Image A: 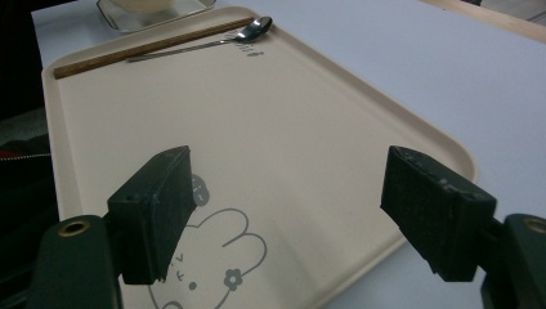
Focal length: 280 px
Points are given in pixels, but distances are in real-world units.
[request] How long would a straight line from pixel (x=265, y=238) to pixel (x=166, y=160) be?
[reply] I'd say 4.3 in.
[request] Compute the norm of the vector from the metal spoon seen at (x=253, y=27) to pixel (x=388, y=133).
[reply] Approximately 8.5 in.
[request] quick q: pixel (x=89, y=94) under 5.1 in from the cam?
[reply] No
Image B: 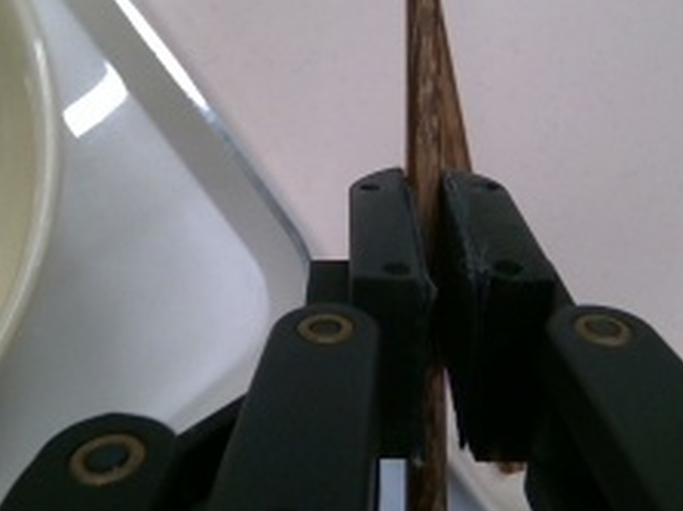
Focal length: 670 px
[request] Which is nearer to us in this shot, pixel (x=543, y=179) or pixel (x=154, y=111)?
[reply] Pixel (x=154, y=111) is closer to the camera.
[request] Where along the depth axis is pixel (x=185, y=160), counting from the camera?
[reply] Somewhere near 6.5 in.
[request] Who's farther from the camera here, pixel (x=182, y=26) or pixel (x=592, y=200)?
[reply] Pixel (x=592, y=200) is further away.
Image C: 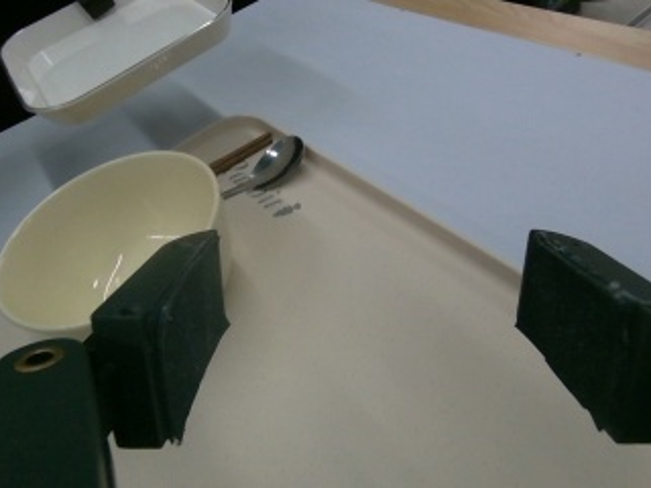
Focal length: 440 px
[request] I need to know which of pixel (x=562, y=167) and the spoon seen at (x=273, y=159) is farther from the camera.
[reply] the spoon seen at (x=273, y=159)
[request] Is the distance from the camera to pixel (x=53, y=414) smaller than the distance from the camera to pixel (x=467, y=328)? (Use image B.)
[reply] No
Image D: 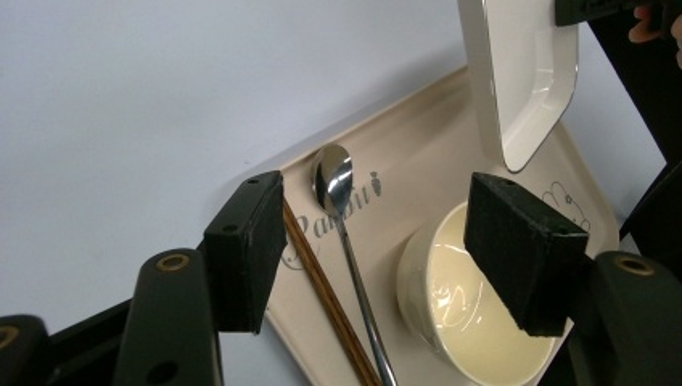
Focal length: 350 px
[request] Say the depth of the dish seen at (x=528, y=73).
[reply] The depth is 11.7 in.
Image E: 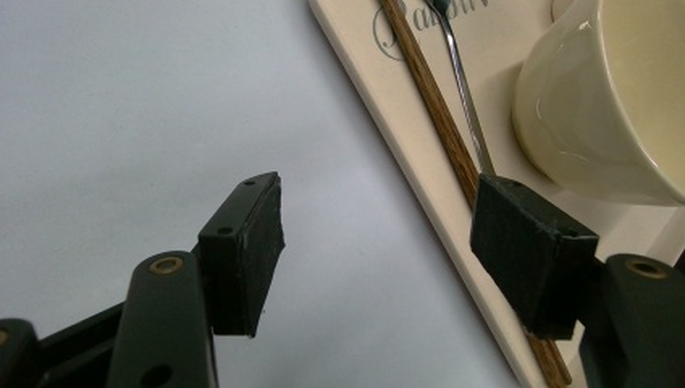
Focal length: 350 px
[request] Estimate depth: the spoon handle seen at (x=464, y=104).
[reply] Roughly 7.6 in from the viewpoint.
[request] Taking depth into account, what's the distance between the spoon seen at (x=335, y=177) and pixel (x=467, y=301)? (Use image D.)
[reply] About 6.3 in, straight-line.
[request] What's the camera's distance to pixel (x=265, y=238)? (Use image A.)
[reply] The depth is 7.0 in.
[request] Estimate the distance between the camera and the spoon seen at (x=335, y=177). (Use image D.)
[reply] Around 9.7 in.
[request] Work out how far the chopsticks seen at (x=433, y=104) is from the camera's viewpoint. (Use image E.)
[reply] That's 7.0 in.
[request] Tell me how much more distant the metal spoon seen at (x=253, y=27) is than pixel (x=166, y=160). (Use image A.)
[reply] I'd say 10.2 in.
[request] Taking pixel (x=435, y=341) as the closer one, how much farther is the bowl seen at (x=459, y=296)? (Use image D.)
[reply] It's 3.5 in farther away.
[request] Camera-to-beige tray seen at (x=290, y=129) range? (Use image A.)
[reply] Maybe 9.6 in.
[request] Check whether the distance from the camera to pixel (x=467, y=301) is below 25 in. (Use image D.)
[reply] Yes
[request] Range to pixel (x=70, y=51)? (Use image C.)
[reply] 15.5 in, roughly.
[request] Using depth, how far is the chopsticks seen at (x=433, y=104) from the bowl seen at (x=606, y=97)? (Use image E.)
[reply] About 2.8 in, straight-line.
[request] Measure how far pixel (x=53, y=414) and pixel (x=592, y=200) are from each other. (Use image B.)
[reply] I get 6.3 in.
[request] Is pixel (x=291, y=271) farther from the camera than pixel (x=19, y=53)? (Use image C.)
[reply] No
